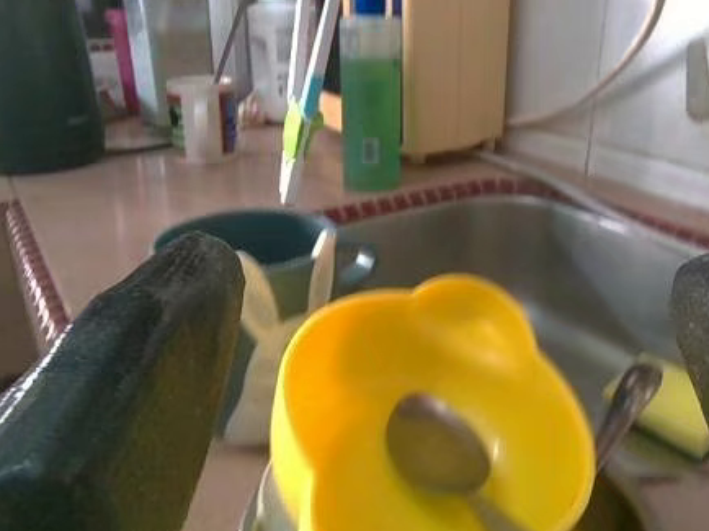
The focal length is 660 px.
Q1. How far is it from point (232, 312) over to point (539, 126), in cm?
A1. 74.7 cm

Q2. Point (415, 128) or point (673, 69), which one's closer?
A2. point (673, 69)

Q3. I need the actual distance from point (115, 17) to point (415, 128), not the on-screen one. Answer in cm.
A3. 53.6 cm

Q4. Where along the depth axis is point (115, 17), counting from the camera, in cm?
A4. 97.3 cm

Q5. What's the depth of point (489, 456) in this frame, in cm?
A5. 24.5 cm

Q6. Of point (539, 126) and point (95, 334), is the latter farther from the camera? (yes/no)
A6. no

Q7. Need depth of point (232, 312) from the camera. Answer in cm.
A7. 9.8 cm

